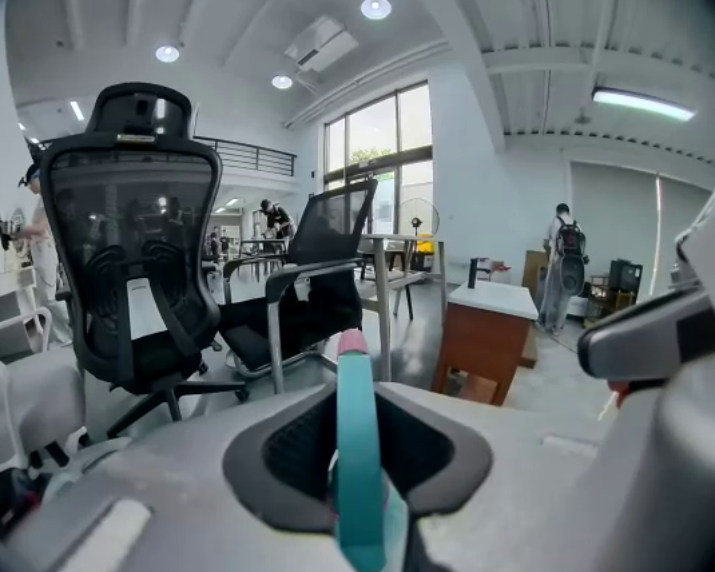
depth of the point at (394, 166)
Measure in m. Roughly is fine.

3.9 metres.

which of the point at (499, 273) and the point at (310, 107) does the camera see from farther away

The point at (310, 107).

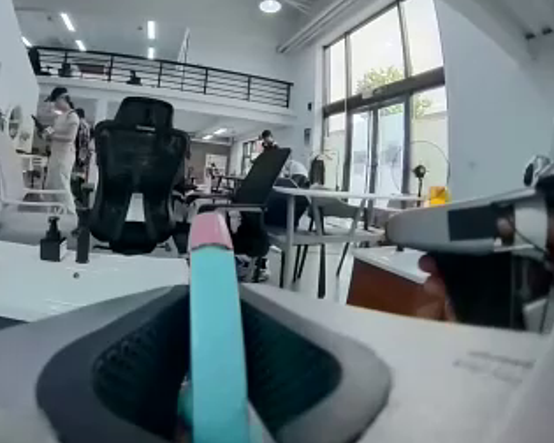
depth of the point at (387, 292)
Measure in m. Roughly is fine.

1.3 metres.

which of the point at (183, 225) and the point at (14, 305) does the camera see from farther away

The point at (183, 225).

